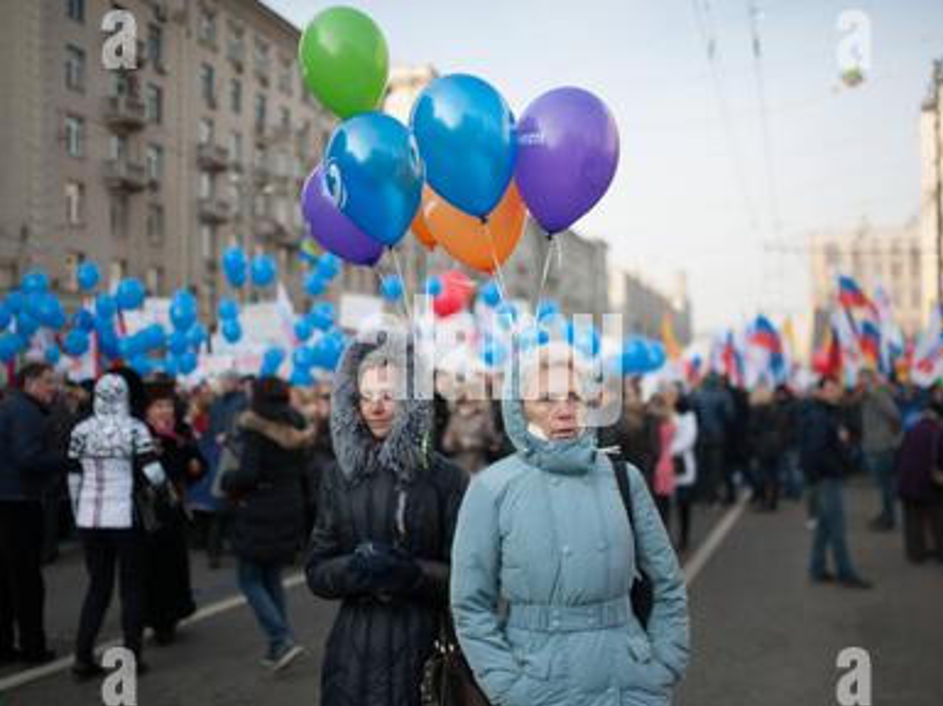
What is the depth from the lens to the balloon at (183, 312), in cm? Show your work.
Opposite edges: (184, 289), (184, 330)
True size parallel to the image plane: about 37.3 cm
Apparent size = 330 - 289 = 41 px
Focal length: about 950 px
Distance from the camera = focal length * true size / apparent size = 950 * 37.3 / 41 = 864.3 cm
